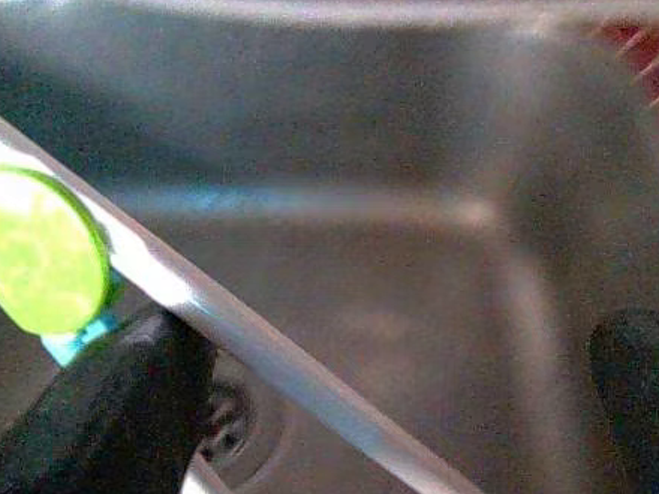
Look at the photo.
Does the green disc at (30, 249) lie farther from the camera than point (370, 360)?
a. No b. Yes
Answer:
a.
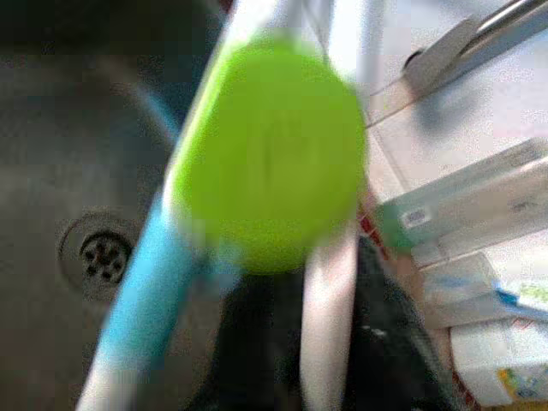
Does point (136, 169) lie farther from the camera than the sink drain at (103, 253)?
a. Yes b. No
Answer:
a.
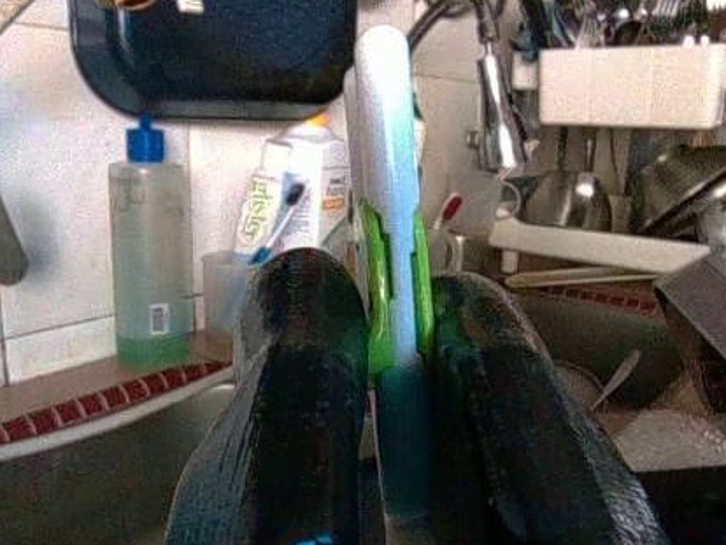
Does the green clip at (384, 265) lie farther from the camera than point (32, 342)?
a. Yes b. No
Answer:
b.
